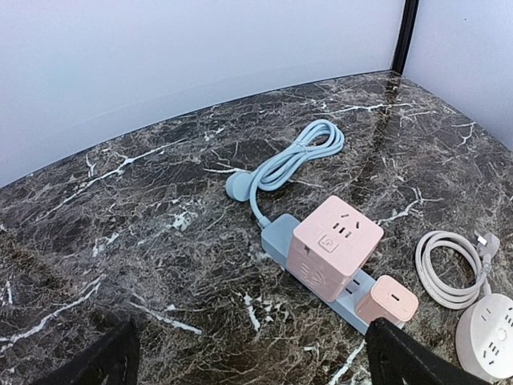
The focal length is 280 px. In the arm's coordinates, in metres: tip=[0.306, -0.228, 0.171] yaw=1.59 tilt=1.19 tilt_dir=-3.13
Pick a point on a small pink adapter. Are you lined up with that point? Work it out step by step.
Small pink adapter: pixel (337, 238)
Spot straight below the gripper: (254, 379)
Offset right in the image ≈ 0.068 m
Offset up in the image ≈ 0.095 m
Image right, in the arm's axes = (cos(yaw), sin(yaw)) = (cos(1.59), sin(1.59)) = (-0.019, 1.000)
Image up, in the arm's axes = (-sin(yaw), cos(yaw)) = (-1.000, -0.019)
Move = offset right × image right + offset up × image up = 0.068 × (-0.019, 1.000) + 0.095 × (-1.000, -0.019) = (-0.096, 0.066) m
Goal = tip + move = (0.306, -0.228) + (-0.096, 0.066) = (0.210, -0.162) m
Distance to move = √((-0.096)² + 0.066²) = 0.116 m
Lined up (within 0.02 m)? 0.116 ≥ 0.02, so no
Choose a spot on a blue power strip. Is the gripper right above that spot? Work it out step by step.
Blue power strip: pixel (276, 236)
Spot straight below the gripper: (254, 379)
Offset right in the image ≈ 0.026 m
Offset up in the image ≈ 0.139 m
Image right, in the arm's axes = (cos(yaw), sin(yaw)) = (cos(1.59), sin(1.59)) = (-0.019, 1.000)
Image up, in the arm's axes = (-sin(yaw), cos(yaw)) = (-1.000, -0.019)
Move = offset right × image right + offset up × image up = 0.026 × (-0.019, 1.000) + 0.139 × (-1.000, -0.019) = (-0.139, 0.023) m
Goal = tip + move = (0.306, -0.228) + (-0.139, 0.023) = (0.167, -0.205) m
Distance to move = √((-0.139)² + 0.023²) = 0.141 m
Lined up (within 0.02 m)? 0.141 ≥ 0.02, so no
